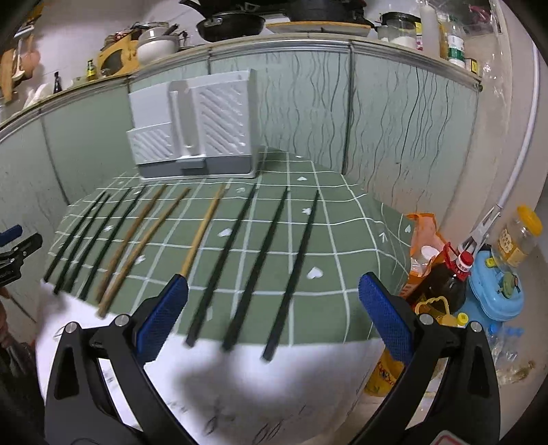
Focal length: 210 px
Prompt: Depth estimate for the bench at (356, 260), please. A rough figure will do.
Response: 20cm

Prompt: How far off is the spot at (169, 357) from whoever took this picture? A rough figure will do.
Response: 12cm

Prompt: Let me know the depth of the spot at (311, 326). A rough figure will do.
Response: 15cm

